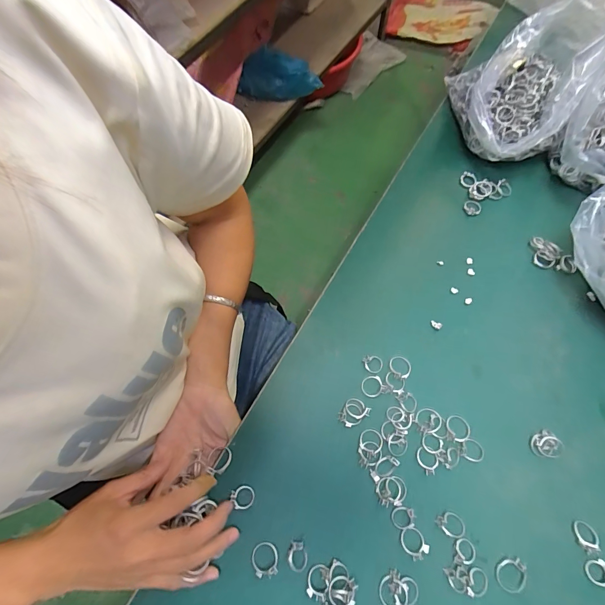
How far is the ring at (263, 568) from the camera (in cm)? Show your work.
Opposite edges: (264, 541), (264, 577)
Real size ≈ 3.1 cm
Apparent size = 577 − 541 = 36 px
Focal length ≈ 340 px
Depth = focal length × real size / apparent size = 340 × 3.1 / 36 = 29.3 cm
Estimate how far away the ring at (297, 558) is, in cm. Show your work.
Opposite edges: (297, 540), (297, 572)
Real size ≈ 2.7 cm
Apparent size = 572 − 540 = 32 px
Depth = focal length × real size / apparent size = 340 × 2.7 / 32 = 28.7 cm
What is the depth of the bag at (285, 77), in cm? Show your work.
Opposite edges: (238, 83), (322, 83)
Real size ≈ 27.8 cm
Apparent size = 322 − 238 = 84 px
Depth = focal length × real size / apparent size = 340 × 27.8 / 84 = 112.5 cm
